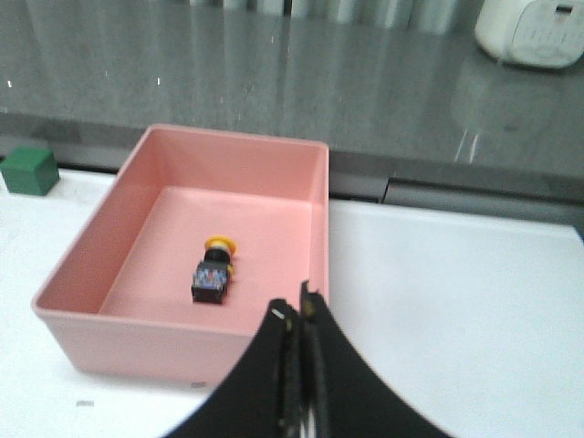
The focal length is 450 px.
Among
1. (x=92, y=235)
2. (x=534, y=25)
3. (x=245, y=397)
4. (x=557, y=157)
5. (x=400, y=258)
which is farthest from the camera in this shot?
(x=534, y=25)

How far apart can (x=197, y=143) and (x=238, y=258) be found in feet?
0.55

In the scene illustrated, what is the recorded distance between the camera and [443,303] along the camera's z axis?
0.55 m

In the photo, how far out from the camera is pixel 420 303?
0.54 meters

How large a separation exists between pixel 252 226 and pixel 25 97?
37.1 centimetres

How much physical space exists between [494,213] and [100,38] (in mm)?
743

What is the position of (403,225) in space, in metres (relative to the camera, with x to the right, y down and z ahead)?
(0.165, 0.025, 0.649)

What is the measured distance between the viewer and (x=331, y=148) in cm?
62.5

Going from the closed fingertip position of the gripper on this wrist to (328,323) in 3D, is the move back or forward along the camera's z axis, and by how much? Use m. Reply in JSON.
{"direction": "back", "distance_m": 0.021}

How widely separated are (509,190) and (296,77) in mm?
395

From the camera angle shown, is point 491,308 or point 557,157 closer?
point 491,308

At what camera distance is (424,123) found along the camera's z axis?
708mm

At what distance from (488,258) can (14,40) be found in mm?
846

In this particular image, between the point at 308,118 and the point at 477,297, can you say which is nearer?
the point at 477,297

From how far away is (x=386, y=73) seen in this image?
2.797 feet

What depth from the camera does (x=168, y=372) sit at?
0.42 metres

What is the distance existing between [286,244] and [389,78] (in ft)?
1.39

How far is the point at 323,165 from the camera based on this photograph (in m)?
0.59

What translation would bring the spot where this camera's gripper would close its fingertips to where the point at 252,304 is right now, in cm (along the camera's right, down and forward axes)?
(-4.5, 7.7, 39.6)

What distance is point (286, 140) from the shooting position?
23.51 inches

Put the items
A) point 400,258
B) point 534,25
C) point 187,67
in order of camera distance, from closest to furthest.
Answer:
point 400,258, point 187,67, point 534,25

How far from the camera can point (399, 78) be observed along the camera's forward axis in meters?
0.84

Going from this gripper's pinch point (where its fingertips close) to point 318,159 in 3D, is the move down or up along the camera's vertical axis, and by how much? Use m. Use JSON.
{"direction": "up", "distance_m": 0.099}

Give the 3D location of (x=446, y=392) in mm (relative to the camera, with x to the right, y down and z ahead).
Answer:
(158, 186, 456)

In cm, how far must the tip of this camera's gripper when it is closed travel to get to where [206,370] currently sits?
32.5

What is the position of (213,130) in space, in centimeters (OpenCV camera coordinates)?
(-10.5, -10.9, 62.5)

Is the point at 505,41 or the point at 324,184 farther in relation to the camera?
the point at 505,41
